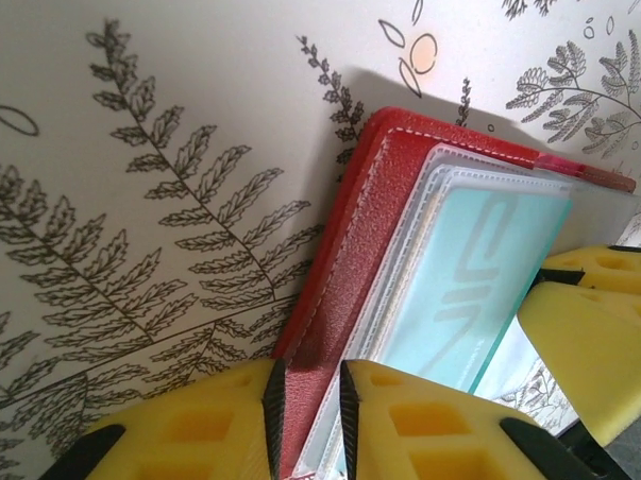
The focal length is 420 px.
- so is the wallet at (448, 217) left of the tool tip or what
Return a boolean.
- false
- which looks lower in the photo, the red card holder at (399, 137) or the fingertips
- the fingertips
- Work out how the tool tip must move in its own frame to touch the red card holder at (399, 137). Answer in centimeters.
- right by 1.6 centimeters, up by 5.3 centimeters, forward by 0.6 centimeters
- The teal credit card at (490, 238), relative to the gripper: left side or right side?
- right
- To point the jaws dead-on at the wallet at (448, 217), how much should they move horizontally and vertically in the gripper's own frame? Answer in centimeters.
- right by 3.0 centimeters, up by 3.4 centimeters
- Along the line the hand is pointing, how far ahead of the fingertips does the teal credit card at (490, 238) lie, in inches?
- 0.9 inches
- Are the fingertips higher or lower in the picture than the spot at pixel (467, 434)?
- higher
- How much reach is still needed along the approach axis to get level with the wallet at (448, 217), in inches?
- 0.5 inches
